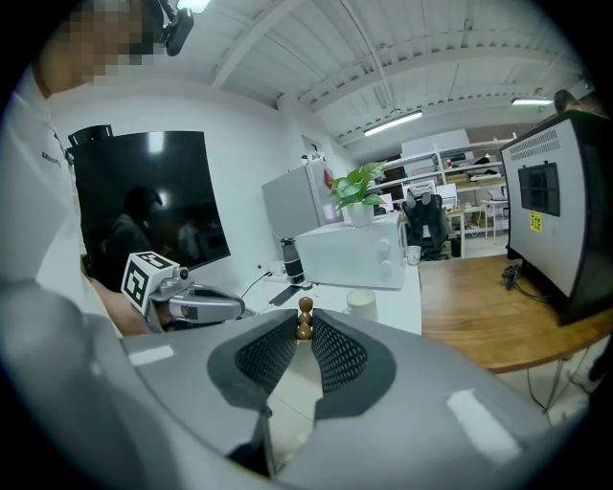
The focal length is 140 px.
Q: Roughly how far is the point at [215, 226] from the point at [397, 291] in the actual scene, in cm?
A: 86.2 cm
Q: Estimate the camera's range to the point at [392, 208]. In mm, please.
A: 2640 mm
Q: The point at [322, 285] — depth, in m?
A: 0.690 m
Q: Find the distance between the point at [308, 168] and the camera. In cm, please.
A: 102.9 cm
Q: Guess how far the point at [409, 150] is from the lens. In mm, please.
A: 3118 mm
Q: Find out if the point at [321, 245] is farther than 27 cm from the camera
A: Yes
